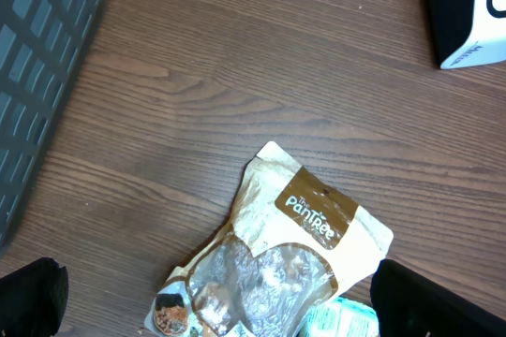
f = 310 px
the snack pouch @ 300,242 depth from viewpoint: 0.29 m
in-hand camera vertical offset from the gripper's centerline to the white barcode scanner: 0.07 m up
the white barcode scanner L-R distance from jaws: 0.25 m right
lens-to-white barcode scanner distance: 0.29 m
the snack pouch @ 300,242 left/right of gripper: right
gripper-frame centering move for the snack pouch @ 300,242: 0.09 m right and 0.12 m down
